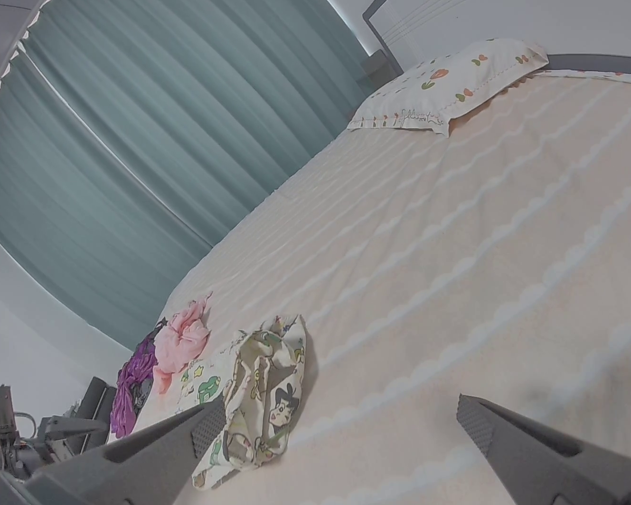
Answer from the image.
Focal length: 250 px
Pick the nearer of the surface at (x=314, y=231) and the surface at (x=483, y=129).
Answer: The surface at (x=483, y=129)
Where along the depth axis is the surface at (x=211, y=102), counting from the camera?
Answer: Around 136.4 cm
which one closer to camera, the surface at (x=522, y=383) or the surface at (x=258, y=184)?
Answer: The surface at (x=522, y=383)
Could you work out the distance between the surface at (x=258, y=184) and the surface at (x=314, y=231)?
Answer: Around 122.8 cm
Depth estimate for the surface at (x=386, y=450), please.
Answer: Around 15.1 cm
